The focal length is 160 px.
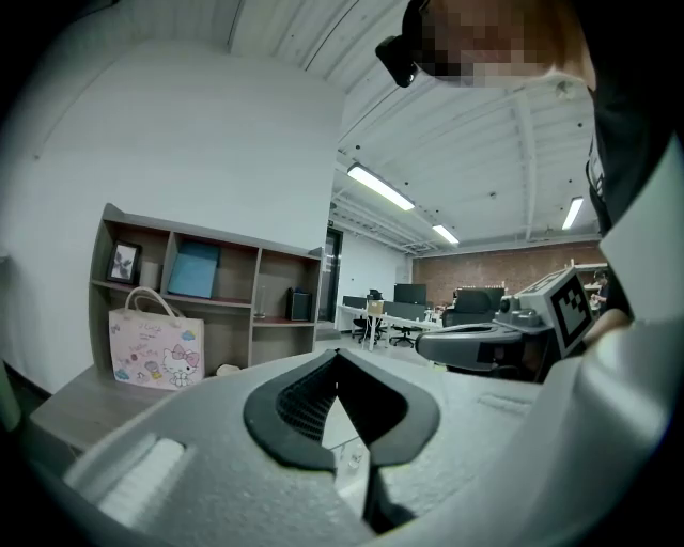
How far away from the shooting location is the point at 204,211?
0.525 meters

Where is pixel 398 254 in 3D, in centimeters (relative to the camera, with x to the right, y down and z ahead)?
(200.5, -55.7, 526.7)

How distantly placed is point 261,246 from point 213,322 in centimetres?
37.4

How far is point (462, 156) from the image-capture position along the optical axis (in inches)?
60.15

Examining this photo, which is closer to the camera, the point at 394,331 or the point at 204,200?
the point at 204,200

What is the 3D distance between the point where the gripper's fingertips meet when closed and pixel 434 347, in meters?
0.089

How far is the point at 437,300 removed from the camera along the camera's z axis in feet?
15.161

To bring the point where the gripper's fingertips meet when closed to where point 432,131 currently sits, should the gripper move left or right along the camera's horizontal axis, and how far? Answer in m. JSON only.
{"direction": "right", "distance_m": 1.035}

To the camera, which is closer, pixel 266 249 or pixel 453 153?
pixel 266 249

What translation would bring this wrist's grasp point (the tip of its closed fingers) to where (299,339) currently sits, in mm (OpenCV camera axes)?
(-197, 277, 627)

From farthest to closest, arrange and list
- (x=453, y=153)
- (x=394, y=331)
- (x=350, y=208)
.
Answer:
1. (x=394, y=331)
2. (x=350, y=208)
3. (x=453, y=153)

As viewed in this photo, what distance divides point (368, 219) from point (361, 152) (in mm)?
1647

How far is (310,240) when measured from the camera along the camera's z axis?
2.613 feet

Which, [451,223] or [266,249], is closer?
[266,249]

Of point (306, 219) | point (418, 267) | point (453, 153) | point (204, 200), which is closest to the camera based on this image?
point (204, 200)

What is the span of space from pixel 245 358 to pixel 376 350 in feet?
9.740

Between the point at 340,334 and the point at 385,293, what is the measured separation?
1.971m

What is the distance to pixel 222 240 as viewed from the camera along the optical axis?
1.593ft

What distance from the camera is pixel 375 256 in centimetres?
467.9

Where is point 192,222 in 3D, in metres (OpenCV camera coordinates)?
(-0.580, -0.193, 0.499)

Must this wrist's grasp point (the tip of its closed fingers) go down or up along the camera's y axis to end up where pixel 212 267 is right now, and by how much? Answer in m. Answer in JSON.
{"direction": "up", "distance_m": 0.067}

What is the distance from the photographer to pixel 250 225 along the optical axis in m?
0.634

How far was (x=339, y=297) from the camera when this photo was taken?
3.955 metres

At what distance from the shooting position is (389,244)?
4.667m

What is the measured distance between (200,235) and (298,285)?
0.463m

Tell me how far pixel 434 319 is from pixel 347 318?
2250mm

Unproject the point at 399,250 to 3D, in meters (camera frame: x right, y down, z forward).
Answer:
(2.057, -0.708, 5.296)
